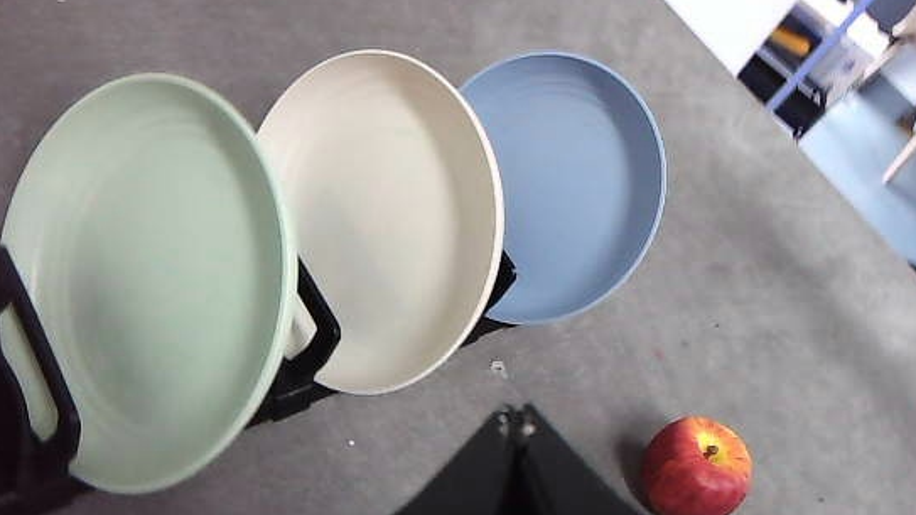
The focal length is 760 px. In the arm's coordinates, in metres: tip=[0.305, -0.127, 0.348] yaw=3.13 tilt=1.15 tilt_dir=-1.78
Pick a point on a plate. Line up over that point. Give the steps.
Plate: pixel (149, 240)
Spot straight below the gripper: below the image
Error right in the image ≈ -0.108 m
Error up in the image ≈ 0.225 m
Image right, in the arm's axes = (cos(yaw), sin(yaw)) = (cos(3.13), sin(3.13)) = (-1.000, 0.012)
Image up, in the arm's axes = (-sin(yaw), cos(yaw)) = (-0.012, -1.000)
Move = error right × image right + error up × image up = -0.108 × (-1.000, 0.012) + 0.225 × (-0.012, -1.000) = (0.105, -0.226) m
New position = tip + move = (0.305, -0.127) + (0.105, -0.226) = (0.410, -0.353) m
Length of the move = √(0.105² + (-0.226)²) = 0.249 m
Lined up before moving (within 0.02 m)? 0.249 ≥ 0.02, so no
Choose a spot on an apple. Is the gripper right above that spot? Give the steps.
Apple: pixel (695, 465)
Spot straight below the gripper: below the image
Error right in the image ≈ 0.251 m
Error up in the image ≈ 0.195 m
Image right, in the arm's axes = (cos(yaw), sin(yaw)) = (cos(3.13), sin(3.13)) = (-1.000, 0.012)
Image up, in the arm's axes = (-sin(yaw), cos(yaw)) = (-0.012, -1.000)
Move = error right × image right + error up × image up = 0.251 × (-1.000, 0.012) + 0.195 × (-0.012, -1.000) = (-0.253, -0.192) m
New position = tip + move = (0.305, -0.127) + (-0.253, -0.192) = (0.052, -0.319) m
Length of the move = √((-0.253)² + (-0.192)²) = 0.318 m
Lined up (within 0.02 m)? 0.318 ≥ 0.02, so no
